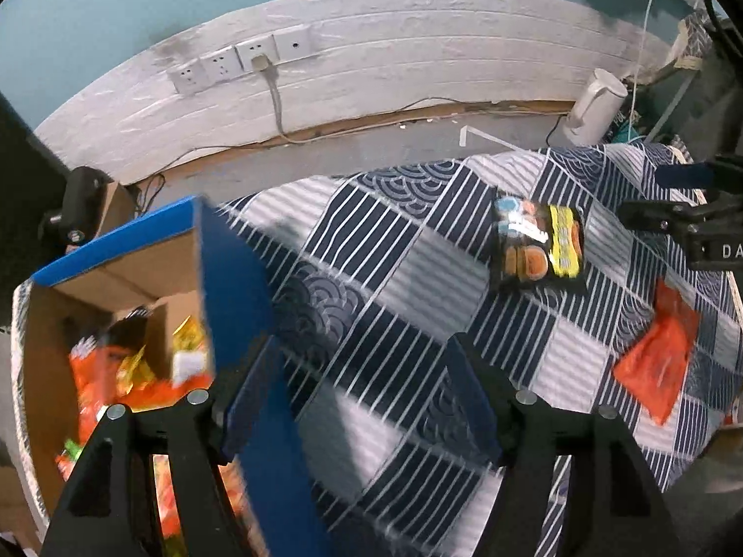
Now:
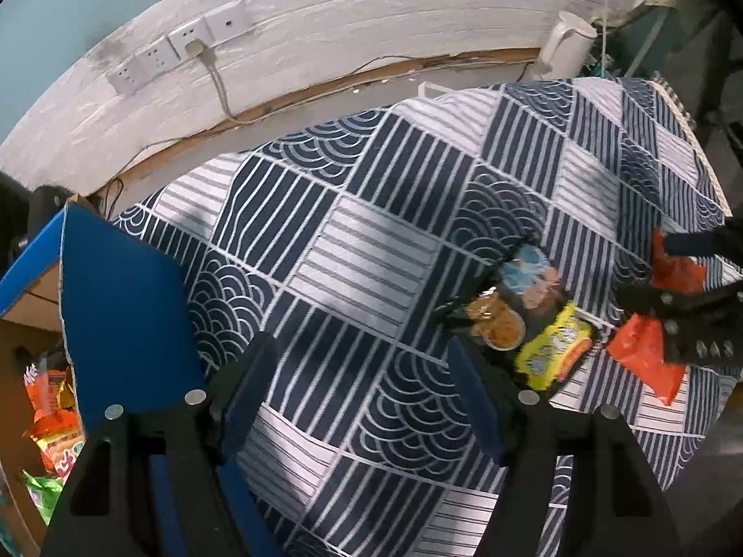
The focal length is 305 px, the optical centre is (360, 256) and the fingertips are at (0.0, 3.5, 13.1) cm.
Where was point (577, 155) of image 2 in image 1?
[601, 214]
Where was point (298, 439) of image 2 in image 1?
[370, 425]
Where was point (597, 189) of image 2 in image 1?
[614, 242]
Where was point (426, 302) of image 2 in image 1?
[481, 320]
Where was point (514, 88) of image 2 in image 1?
[557, 153]
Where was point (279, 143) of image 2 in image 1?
[371, 176]
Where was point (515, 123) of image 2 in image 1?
[556, 184]
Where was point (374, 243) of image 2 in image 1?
[445, 270]
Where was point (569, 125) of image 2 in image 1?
[597, 187]
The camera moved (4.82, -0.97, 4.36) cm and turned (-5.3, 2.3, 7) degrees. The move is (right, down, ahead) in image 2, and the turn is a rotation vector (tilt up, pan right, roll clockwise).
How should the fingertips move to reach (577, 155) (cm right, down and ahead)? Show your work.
Match in image 1: (601, 214)
Lens distortion: too large to triangulate
Depth by eye ~ 21.2 cm
Right of the camera ~ 19.5 cm
Down from the camera ~ -9.1 cm
From the fingertips = (right, down, depth) - fingertips = (19.5, -9.1, 21.2) - (0.0, 3.5, 13.1) = (19.5, -12.6, 8.1) cm
If I closed now, would that point be between the fingertips? no
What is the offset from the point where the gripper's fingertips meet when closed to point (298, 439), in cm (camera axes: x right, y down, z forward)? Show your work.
Match in image 1: (370, 425)
Lens distortion: too large to triangulate
Depth by eye ~ 15.1 cm
Right of the camera ~ -3.6 cm
Down from the camera ~ 10.6 cm
From the fingertips = (right, down, depth) - fingertips = (-3.6, 10.6, 15.1) - (0.0, 3.5, 13.1) = (-3.6, 7.1, 2.0) cm
If I closed now, would that point be between the fingertips? no
